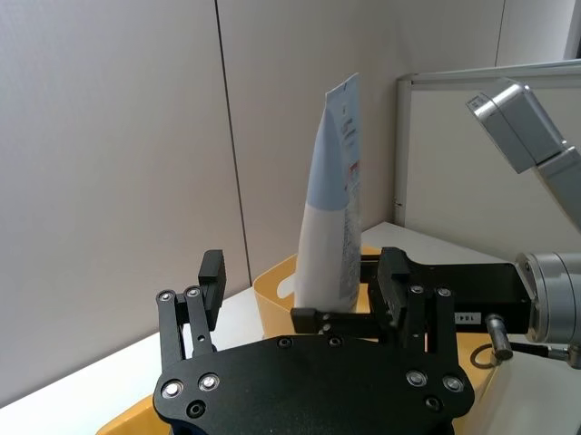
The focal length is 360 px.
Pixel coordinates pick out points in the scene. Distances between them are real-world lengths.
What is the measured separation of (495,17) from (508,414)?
107.2cm

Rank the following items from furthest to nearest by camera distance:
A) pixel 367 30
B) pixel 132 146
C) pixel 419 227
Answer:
pixel 419 227 > pixel 367 30 > pixel 132 146

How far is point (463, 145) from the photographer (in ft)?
2.476

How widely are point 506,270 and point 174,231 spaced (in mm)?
467

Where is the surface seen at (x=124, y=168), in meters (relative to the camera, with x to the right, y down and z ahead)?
(-0.226, -0.069, 0.487)

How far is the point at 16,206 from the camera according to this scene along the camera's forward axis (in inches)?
16.18

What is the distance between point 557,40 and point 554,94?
1030mm

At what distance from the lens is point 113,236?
501 millimetres

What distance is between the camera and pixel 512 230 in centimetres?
73.6

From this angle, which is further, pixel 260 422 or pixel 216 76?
pixel 216 76

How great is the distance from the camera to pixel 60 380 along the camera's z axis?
19.66 inches

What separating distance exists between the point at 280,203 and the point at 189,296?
56.1 centimetres

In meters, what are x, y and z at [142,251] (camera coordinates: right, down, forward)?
(-0.223, 0.050, 0.539)

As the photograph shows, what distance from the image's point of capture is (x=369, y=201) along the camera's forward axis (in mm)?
913

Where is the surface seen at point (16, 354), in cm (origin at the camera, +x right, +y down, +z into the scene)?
(-34.7, 17.4, 45.0)

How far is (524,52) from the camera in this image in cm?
117.4

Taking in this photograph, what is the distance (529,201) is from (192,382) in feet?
2.537

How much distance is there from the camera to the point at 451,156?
782 millimetres

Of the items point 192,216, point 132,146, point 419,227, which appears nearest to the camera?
point 132,146

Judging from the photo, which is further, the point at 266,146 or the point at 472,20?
the point at 472,20

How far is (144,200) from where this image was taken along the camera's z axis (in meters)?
0.520

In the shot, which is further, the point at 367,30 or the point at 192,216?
the point at 367,30

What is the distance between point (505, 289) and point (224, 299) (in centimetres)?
55.3
